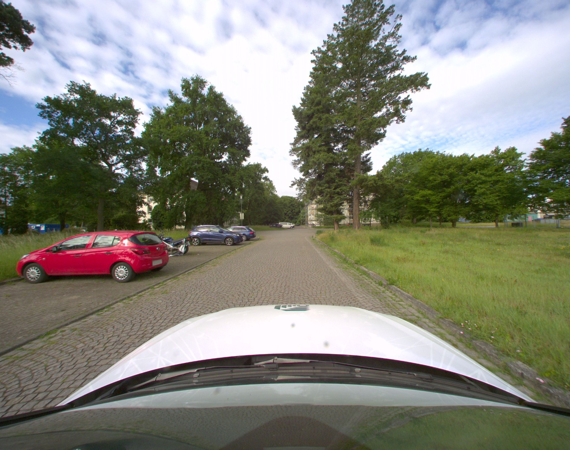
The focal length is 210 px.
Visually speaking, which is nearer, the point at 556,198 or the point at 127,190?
the point at 556,198

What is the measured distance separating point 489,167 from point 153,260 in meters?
36.6

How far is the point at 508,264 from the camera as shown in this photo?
22.0 ft

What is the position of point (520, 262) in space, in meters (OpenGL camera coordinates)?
(7.63, -1.27, -7.04)

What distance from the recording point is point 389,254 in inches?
359

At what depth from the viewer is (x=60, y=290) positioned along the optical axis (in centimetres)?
552

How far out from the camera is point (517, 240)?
1208 centimetres

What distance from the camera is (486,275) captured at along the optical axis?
5.16 meters

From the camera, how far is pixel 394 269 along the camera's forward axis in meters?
6.02

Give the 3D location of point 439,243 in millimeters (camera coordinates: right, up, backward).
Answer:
(8010, -1032, -11391)

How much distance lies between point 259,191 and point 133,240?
2570 inches

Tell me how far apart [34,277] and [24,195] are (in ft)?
153

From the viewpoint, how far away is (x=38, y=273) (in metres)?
6.20

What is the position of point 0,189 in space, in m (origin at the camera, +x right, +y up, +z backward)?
(-45.00, 5.20, -33.25)

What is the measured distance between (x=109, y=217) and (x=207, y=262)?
109ft

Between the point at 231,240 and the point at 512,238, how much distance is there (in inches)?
741

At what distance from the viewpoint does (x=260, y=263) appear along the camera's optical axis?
27.2ft

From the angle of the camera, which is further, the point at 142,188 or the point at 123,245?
the point at 142,188

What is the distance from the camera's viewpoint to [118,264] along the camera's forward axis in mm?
6137

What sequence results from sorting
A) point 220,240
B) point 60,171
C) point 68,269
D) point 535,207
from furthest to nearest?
point 60,171 → point 535,207 → point 220,240 → point 68,269

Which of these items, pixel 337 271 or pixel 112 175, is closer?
pixel 337 271

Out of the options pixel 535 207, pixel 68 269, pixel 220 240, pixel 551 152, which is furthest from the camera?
pixel 535 207

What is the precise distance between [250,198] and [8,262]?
62016mm
